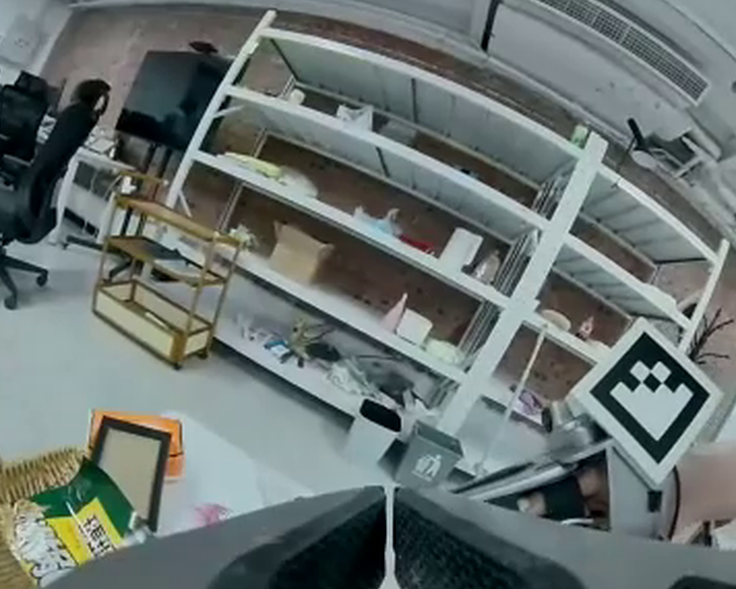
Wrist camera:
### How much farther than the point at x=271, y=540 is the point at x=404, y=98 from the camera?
1.67 m

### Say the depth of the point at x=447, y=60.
1.99 m

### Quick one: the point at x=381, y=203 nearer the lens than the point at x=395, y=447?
no

